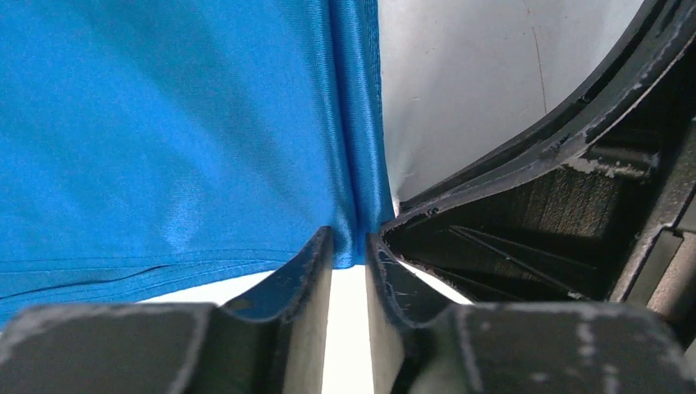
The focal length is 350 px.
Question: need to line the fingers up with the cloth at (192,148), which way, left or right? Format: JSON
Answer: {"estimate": "left"}

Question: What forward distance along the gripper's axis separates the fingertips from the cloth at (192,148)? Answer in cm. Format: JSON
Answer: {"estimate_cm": 2.6}

